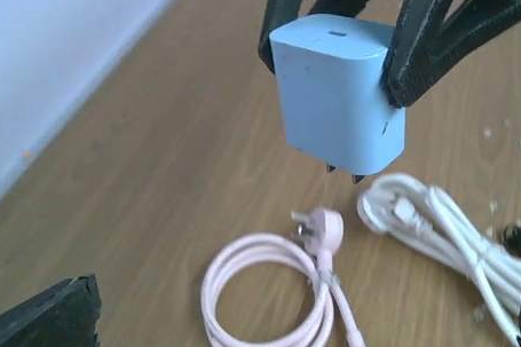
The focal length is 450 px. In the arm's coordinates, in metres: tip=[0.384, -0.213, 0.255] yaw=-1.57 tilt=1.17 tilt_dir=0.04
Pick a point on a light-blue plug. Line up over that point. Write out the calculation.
Light-blue plug: pixel (339, 100)
Going straight down, the gripper lands: below the picture
Error right in the picture ≈ 0.011 m
Error up in the picture ≈ 0.061 m
Picture right, in the arm's axes = (cos(yaw), sin(yaw)) = (cos(-1.57), sin(-1.57)) = (0.001, -1.000)
Picture up, in the arm's axes = (-sin(yaw), cos(yaw)) = (1.000, 0.001)
Move = error right × picture right + error up × picture up = 0.011 × (0.001, -1.000) + 0.061 × (1.000, 0.001) = (0.061, -0.011) m
New position = tip + move = (0.384, -0.213) + (0.061, -0.011) = (0.445, -0.224) m
Length of the move = √(0.061² + (-0.011)²) = 0.062 m
Lined up to begin with (within 0.02 m)? 0.062 ≥ 0.02, so no
